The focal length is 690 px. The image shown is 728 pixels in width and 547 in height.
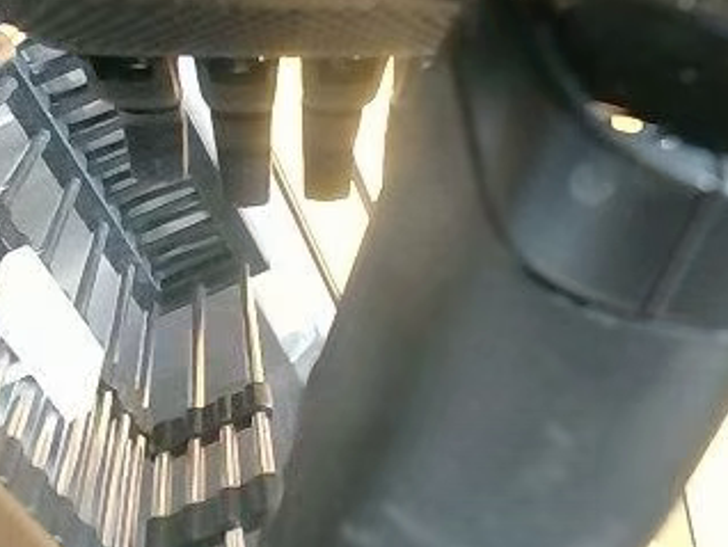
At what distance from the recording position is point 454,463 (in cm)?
6.3

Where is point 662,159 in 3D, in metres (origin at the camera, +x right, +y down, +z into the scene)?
(0.020, -0.008, 0.048)

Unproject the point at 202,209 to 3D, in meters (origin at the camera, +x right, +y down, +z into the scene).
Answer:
(-0.114, -0.045, 0.476)

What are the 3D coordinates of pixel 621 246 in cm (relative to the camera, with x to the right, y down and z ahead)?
(1.8, -0.2, 5.0)

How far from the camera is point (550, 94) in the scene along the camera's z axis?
5.0 centimetres

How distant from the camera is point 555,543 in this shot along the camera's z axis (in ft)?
0.222

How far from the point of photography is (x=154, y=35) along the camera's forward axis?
0.076m

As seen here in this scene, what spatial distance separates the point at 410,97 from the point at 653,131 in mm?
21

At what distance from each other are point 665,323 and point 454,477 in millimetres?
23

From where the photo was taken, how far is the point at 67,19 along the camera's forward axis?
7.1 cm

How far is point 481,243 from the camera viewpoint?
0.054 meters

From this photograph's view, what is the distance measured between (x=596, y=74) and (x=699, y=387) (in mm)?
27

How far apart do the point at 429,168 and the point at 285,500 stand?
45 mm

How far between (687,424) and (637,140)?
0.027 meters

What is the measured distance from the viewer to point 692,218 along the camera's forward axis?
5.0 cm

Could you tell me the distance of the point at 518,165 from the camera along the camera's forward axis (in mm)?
51

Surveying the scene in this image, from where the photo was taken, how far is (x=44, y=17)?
70 mm
